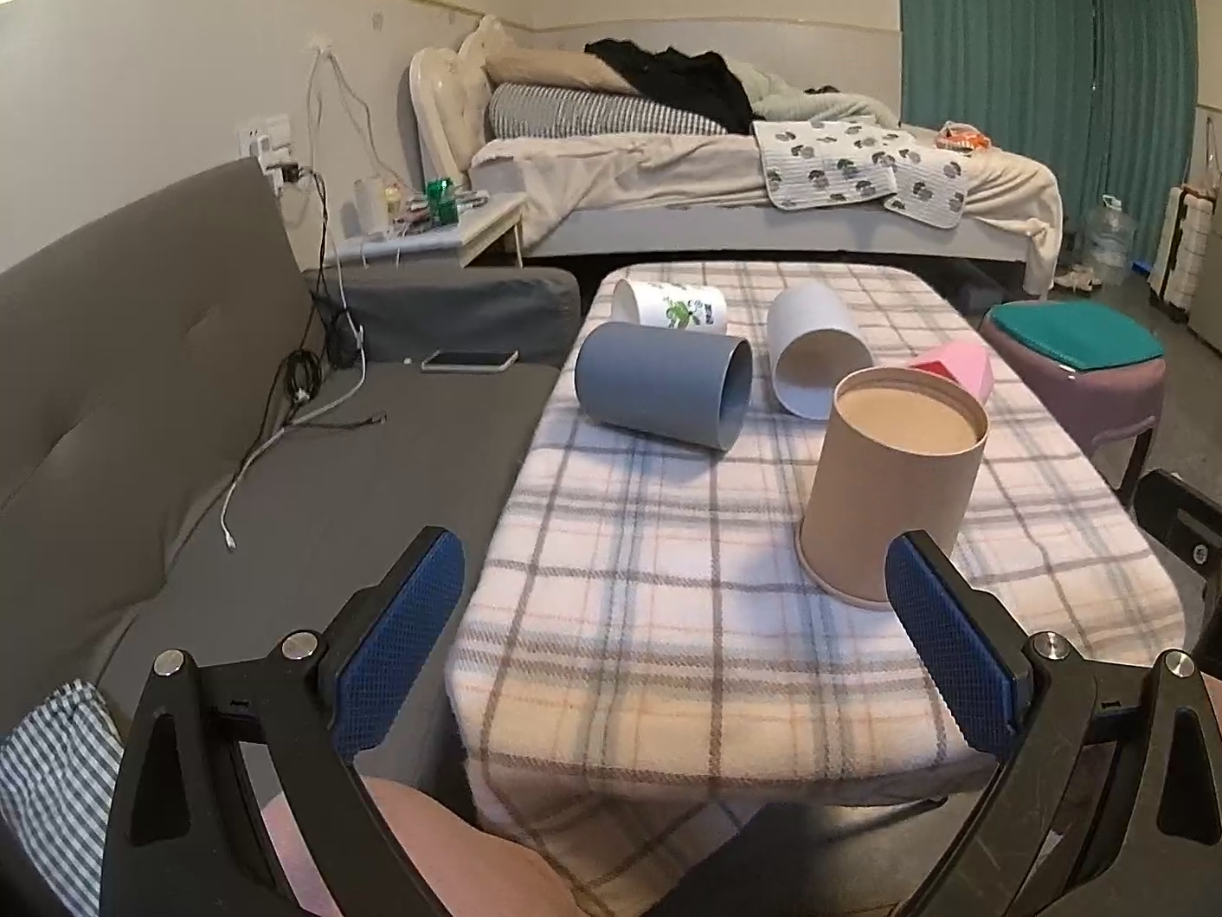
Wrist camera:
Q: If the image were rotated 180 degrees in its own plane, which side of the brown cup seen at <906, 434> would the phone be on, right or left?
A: Right.
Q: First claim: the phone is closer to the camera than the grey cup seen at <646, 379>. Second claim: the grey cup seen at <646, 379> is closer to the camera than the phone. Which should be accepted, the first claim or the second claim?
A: The second claim.
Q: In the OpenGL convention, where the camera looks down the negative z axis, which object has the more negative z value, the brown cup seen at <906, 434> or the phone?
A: The phone.
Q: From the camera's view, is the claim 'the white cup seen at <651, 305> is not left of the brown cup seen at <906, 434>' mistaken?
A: Yes.
